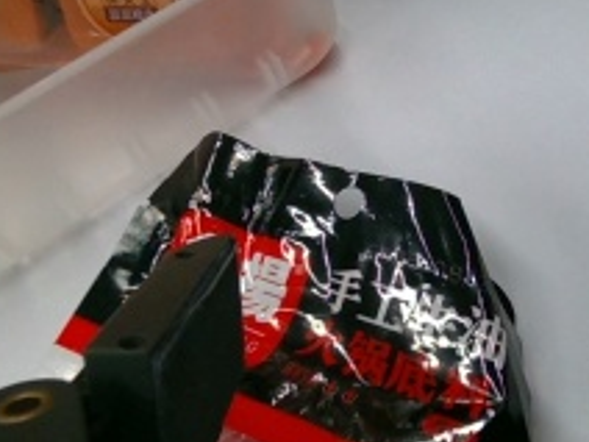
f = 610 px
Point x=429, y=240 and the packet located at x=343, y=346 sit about 3 centimeters from each other.
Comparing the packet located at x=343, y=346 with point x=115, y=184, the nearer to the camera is the packet located at x=343, y=346.
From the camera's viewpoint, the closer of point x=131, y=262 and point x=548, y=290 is point x=548, y=290.
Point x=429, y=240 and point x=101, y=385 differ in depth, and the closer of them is point x=101, y=385.
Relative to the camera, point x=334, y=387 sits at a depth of 13 centimeters.
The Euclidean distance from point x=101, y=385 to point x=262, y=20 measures 14 centimeters.
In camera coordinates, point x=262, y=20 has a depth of 18 centimeters.
